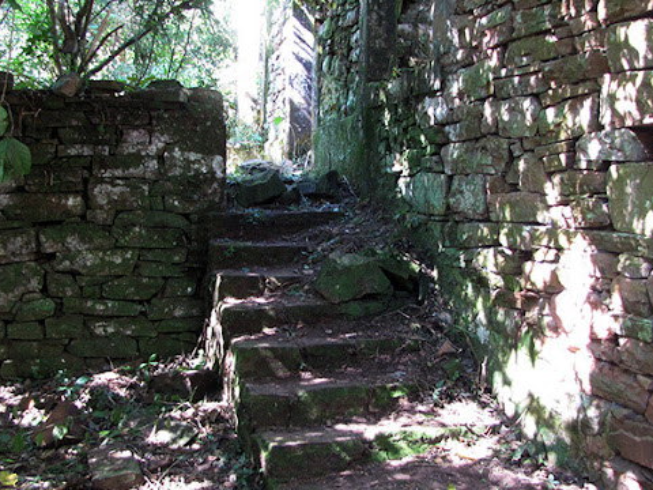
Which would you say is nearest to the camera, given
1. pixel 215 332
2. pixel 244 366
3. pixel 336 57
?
pixel 244 366

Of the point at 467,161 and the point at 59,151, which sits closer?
the point at 467,161

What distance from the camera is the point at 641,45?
239cm

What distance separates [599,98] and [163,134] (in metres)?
3.21

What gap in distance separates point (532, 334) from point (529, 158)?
93 centimetres

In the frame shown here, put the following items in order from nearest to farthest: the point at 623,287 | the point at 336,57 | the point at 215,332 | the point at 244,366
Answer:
the point at 623,287
the point at 244,366
the point at 215,332
the point at 336,57

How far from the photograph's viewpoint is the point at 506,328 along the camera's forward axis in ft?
10.9

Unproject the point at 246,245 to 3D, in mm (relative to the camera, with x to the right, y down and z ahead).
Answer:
(-622, 5, 4669)

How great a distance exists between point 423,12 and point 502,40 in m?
2.41

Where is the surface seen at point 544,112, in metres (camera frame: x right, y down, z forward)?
(1.11, -0.67, 2.97)

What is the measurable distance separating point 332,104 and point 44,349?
3.84m

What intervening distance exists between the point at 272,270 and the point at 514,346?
2035 millimetres

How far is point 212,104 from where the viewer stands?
4.76 meters

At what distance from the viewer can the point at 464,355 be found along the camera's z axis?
368 centimetres

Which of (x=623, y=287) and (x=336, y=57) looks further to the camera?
(x=336, y=57)

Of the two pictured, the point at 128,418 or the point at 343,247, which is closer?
the point at 128,418

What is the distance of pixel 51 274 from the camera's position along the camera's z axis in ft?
14.8

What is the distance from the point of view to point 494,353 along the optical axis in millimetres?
3433

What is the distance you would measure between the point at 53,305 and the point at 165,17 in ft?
9.04

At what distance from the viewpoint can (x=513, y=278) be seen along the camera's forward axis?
3.23 metres

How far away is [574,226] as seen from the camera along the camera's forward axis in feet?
9.17

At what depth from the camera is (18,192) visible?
4425 mm

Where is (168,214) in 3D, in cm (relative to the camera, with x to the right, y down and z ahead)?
(-124, -24, 469)
